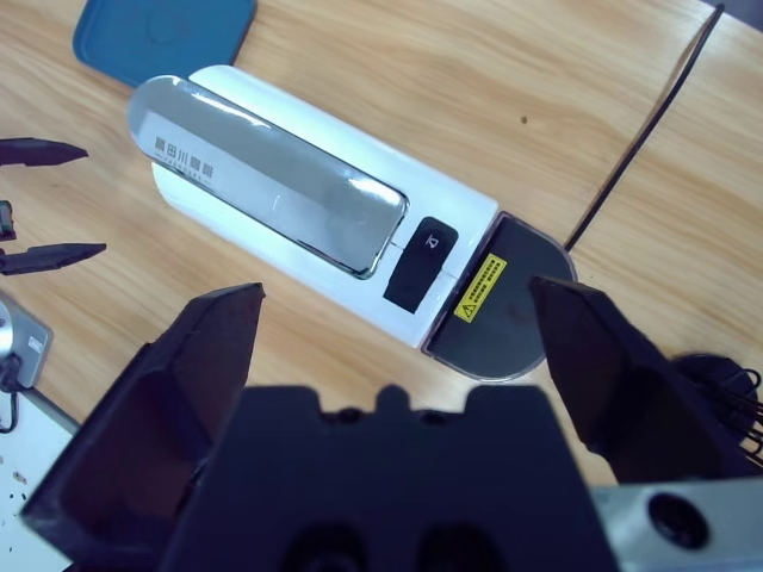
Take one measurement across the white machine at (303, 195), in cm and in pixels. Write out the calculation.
Actual size ≈ 23.9 cm
Opposite edges: (130, 106), (493, 294)
Apparent size = √((493 − 130)² + (294 − 106)²) = 409 px
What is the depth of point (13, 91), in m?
0.48
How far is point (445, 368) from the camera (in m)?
0.40
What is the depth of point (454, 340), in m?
0.23
